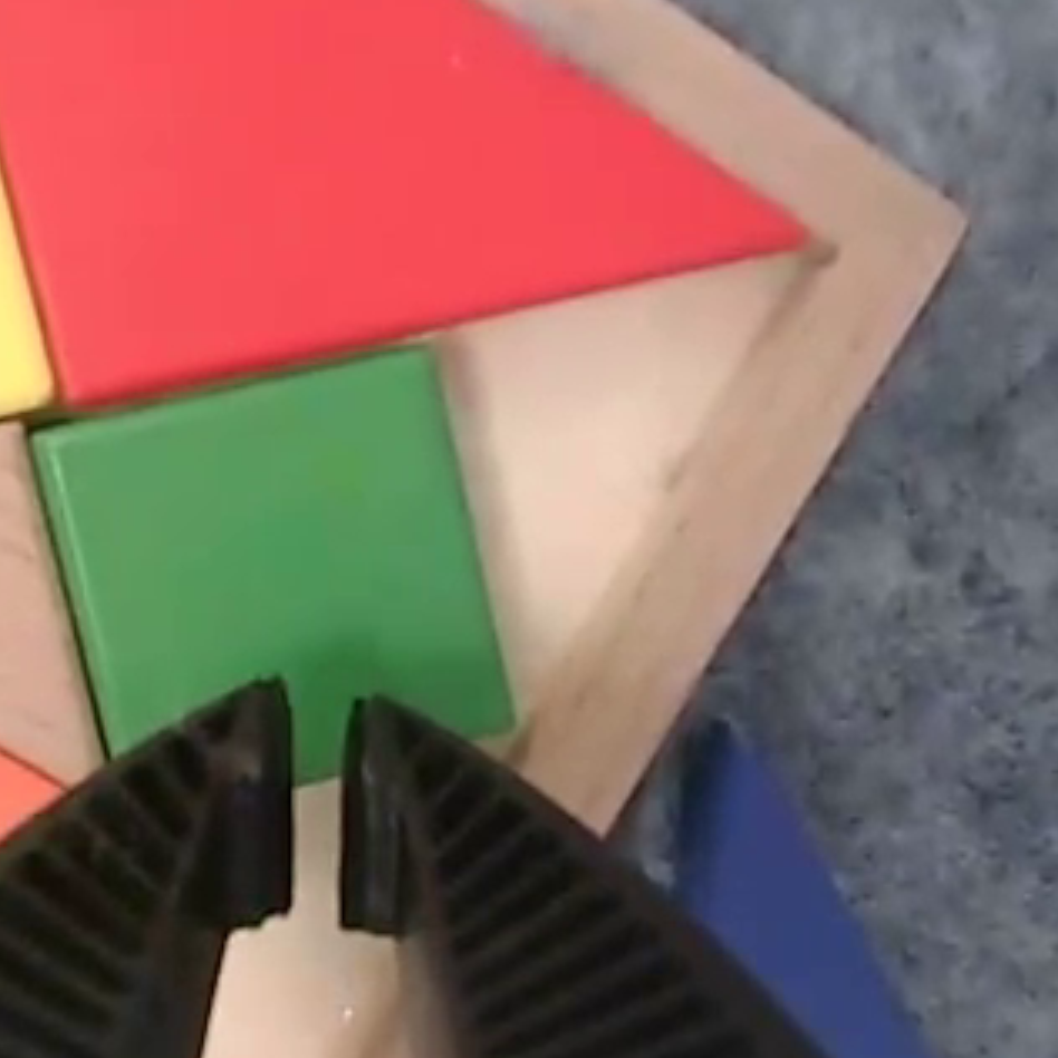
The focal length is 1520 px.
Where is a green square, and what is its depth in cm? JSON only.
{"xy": [269, 540], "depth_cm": 13.0}
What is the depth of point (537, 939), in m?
0.096
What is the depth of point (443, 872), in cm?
10.4
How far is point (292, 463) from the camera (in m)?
0.130
